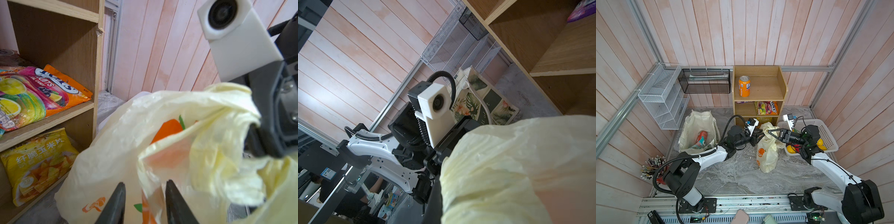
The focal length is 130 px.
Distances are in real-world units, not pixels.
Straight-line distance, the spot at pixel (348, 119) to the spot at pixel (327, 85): 20.3 cm.
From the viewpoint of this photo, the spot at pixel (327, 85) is 66.5 cm away.
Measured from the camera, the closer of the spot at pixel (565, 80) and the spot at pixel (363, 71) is the spot at pixel (565, 80).
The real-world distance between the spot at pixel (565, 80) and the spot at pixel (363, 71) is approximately 85.9 cm.
